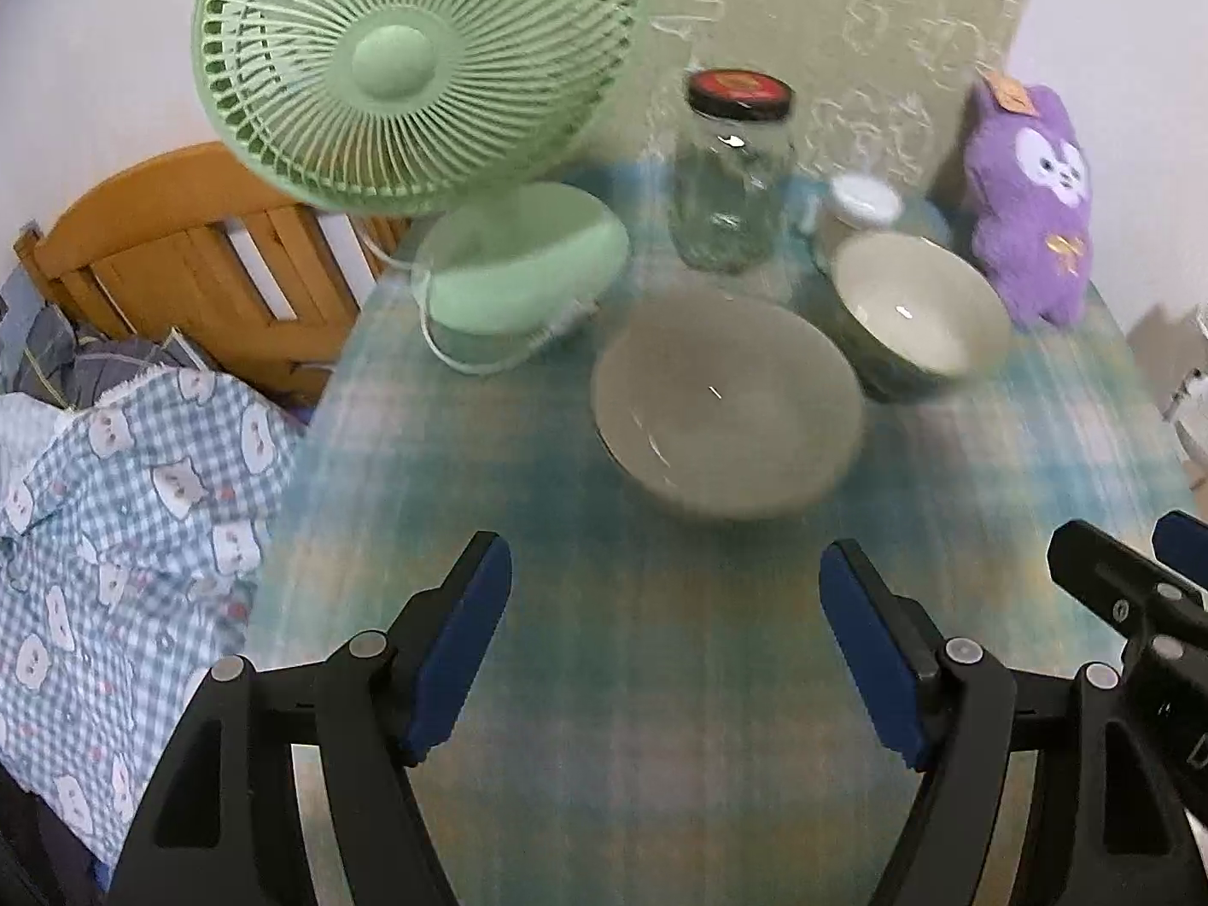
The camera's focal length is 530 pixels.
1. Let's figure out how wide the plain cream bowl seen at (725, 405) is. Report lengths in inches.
4.9
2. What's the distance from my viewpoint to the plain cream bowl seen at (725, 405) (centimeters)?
28.1
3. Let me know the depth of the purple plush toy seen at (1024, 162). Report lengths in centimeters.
32.2
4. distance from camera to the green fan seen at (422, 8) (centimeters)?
14.2
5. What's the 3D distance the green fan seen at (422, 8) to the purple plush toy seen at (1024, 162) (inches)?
17.0
